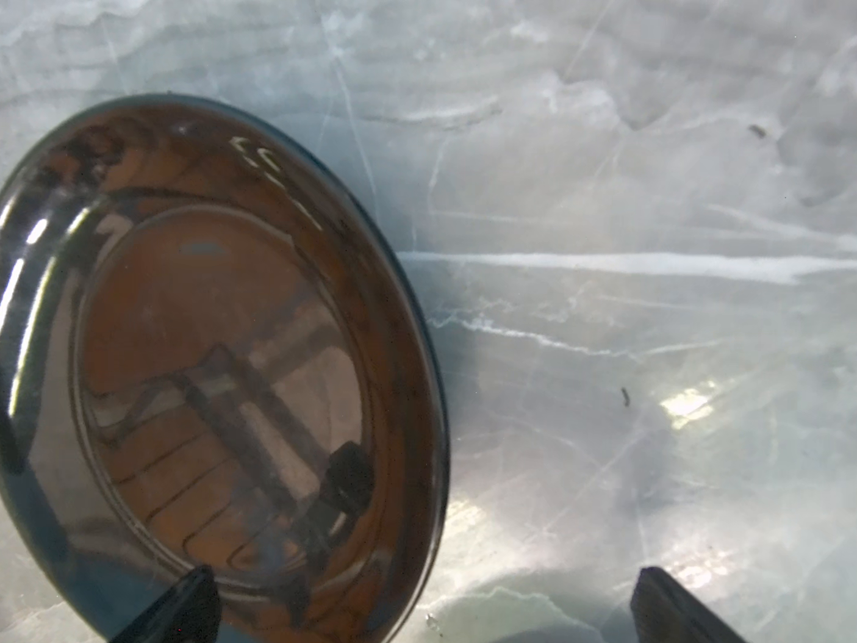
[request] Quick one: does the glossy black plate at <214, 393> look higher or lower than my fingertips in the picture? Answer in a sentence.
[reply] In the picture, the glossy black plate at <214, 393> appears higher than the fingertips.
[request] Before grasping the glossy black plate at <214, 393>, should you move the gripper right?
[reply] no
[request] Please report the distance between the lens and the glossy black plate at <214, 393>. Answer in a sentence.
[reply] Seen from the camera, the glossy black plate at <214, 393> lies at a depth of 12.5 centimetres.
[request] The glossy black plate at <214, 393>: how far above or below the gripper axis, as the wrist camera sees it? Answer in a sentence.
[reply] Aligning the fingers with the glossy black plate at <214, 393>, as seen in the wrist camera, takes a vertical move of 2.1 centimetres up.
